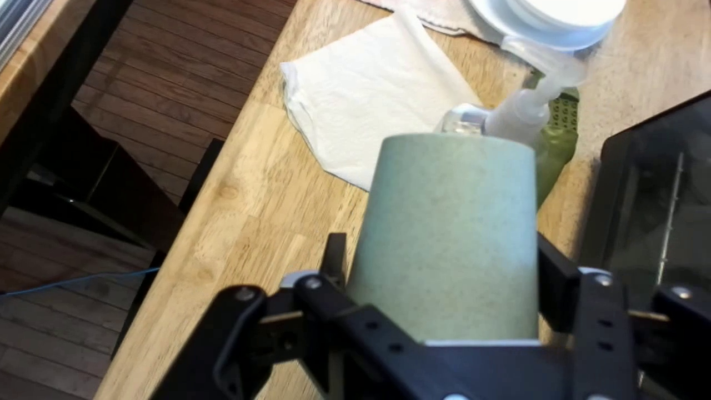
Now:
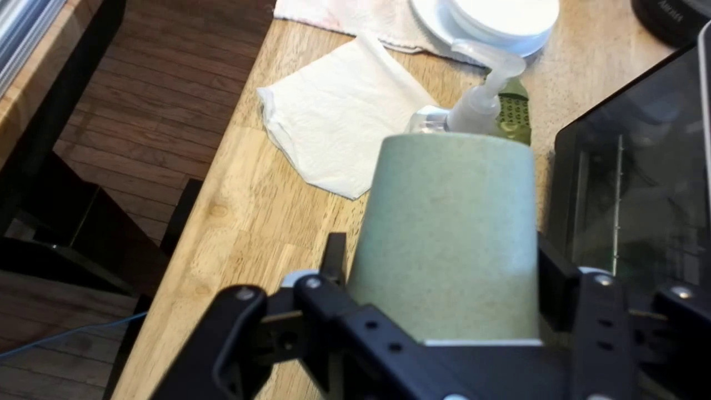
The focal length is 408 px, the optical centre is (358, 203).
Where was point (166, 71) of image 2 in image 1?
[198, 24]
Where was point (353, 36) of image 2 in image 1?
[390, 12]
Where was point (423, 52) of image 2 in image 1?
[466, 35]
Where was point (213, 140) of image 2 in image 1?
[239, 100]
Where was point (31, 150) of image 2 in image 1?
[49, 104]
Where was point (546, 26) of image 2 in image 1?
[609, 17]
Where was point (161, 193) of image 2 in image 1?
[185, 150]
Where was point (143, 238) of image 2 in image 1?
[161, 197]
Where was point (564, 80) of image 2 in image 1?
[620, 79]
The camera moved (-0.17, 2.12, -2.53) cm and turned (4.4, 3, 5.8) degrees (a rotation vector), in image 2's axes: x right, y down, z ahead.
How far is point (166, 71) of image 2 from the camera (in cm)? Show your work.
Match in image 1: (198, 24)
Lens distortion: small
Corrected for the turn = (198, 24) rotated by (-4.4, -3, -5.8) degrees = (162, 74)
Disparity in x = 162 − 166 = -4 px, too small to triangulate
Depth ≈ 138.3 cm
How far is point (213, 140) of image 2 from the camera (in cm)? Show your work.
Match in image 1: (239, 100)
Lens distortion: small
Corrected for the turn = (239, 100) rotated by (-4.4, -3, -5.8) degrees = (209, 145)
Disparity in y = 145 − 140 = 5 px, too small to triangulate
Depth ≈ 131.7 cm
